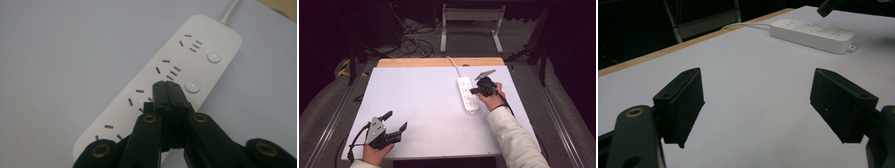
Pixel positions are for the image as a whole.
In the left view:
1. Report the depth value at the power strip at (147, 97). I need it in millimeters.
141 millimeters from the camera.
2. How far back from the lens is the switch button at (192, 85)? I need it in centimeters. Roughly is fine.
About 15 centimeters from the camera.
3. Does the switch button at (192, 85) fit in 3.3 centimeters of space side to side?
yes
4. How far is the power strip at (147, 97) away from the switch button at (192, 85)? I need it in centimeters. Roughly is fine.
The distance is about 4 centimeters.
